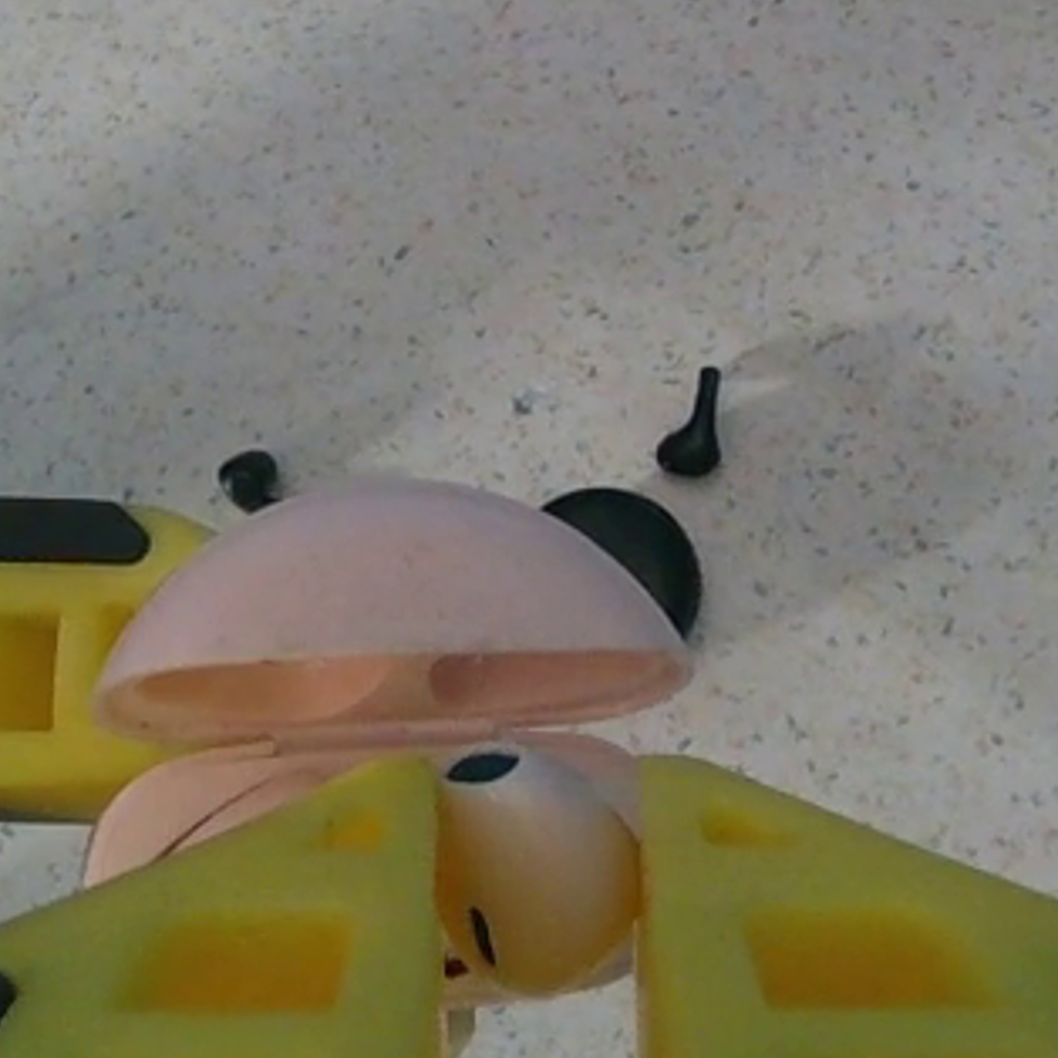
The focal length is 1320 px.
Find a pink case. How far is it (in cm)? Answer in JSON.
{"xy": [375, 614], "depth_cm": 9.7}
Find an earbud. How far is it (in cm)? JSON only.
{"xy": [540, 881], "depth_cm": 8.3}
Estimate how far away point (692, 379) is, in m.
0.36
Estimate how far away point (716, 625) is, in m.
0.33
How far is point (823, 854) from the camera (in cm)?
7.4
